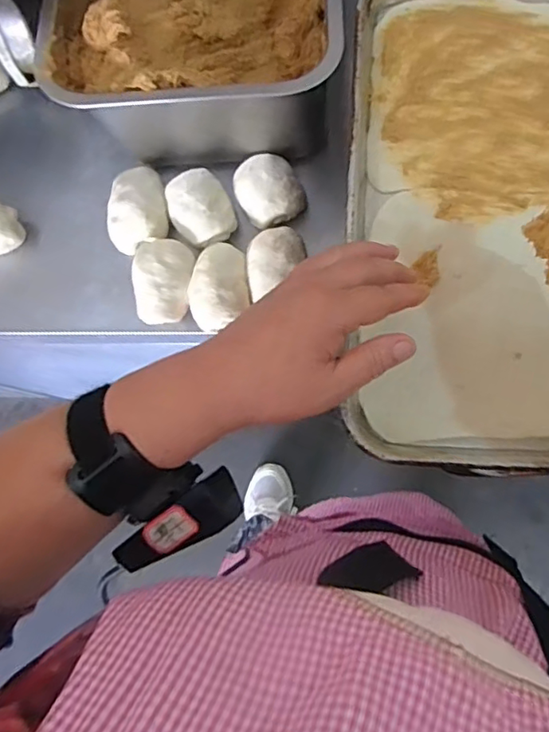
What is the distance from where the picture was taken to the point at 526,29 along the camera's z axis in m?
0.431

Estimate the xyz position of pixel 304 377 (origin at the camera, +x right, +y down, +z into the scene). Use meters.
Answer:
(0.017, 0.004, 0.306)

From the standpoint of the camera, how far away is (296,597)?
0.269 meters

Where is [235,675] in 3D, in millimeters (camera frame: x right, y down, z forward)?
(-13, 115, 242)

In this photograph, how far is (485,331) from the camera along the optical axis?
40.6 centimetres

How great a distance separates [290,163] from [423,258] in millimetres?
234

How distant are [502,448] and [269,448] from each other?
92.8 centimetres

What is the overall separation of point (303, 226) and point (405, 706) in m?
0.443

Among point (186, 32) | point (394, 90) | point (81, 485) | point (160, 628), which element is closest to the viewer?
point (160, 628)

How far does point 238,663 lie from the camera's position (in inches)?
9.66

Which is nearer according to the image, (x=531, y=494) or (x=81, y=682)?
(x=81, y=682)

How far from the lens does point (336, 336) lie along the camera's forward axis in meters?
0.309

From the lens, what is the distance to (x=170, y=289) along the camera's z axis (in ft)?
1.801

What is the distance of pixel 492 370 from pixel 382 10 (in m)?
0.324

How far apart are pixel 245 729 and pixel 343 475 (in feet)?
3.612

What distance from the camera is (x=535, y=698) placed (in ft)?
0.765

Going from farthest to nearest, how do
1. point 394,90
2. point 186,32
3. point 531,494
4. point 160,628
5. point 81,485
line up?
1. point 531,494
2. point 186,32
3. point 394,90
4. point 81,485
5. point 160,628

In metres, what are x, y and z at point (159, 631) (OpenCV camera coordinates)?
(-0.044, 0.105, 0.259)

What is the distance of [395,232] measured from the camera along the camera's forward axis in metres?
0.421

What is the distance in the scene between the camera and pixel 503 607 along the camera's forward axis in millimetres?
336

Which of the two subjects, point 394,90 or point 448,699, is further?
point 394,90

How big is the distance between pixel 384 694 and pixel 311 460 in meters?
1.089

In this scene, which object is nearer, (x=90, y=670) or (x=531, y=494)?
(x=90, y=670)
